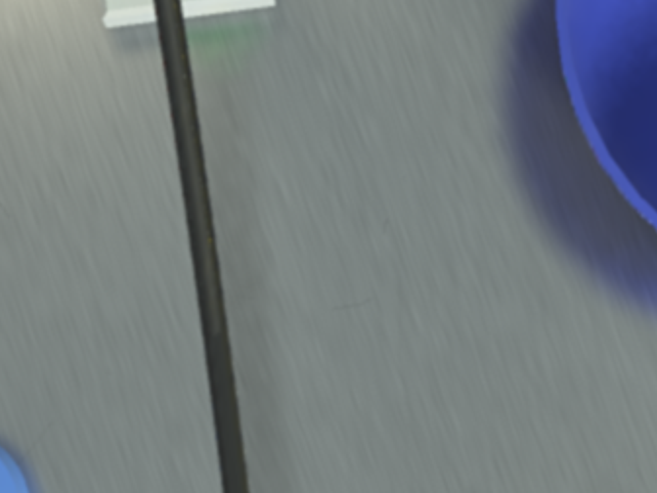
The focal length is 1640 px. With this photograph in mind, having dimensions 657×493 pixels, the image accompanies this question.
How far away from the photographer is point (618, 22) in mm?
517

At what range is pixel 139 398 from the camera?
1.706 feet

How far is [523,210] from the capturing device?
52.8 cm

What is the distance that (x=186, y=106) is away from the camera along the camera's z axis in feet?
1.28

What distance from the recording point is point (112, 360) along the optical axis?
0.52 meters

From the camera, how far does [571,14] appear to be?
19.10 inches

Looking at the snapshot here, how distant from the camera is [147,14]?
1.706 feet

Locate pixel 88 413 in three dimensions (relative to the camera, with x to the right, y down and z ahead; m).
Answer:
(-0.076, 0.053, 0.519)

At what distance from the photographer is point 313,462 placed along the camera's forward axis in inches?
20.42

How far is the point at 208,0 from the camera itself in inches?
20.41
